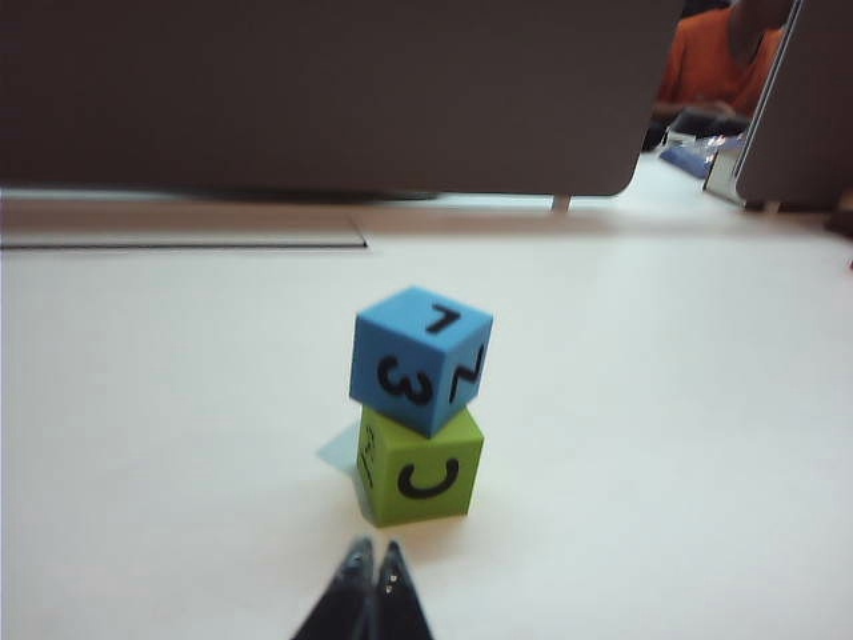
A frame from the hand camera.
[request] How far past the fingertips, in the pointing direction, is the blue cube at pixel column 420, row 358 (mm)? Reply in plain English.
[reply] About 168 millimetres.
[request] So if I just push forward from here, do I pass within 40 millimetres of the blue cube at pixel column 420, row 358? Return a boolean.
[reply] false
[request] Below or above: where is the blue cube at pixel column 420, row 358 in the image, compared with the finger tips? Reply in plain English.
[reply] In the image, the blue cube at pixel column 420, row 358 is above the finger tips.
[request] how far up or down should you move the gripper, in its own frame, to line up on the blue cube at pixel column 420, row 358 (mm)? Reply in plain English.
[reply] You'd move 68 millimetres down.
